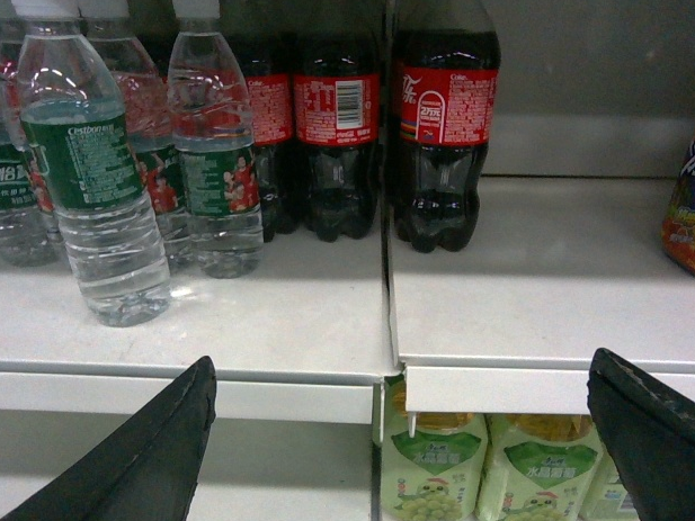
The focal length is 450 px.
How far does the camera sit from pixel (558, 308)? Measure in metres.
0.346
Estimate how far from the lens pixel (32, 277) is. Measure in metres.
0.407
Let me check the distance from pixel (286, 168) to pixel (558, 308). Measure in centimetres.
26.9
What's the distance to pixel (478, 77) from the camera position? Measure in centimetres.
34.9
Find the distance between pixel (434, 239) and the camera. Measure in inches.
16.4
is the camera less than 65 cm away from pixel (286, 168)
yes
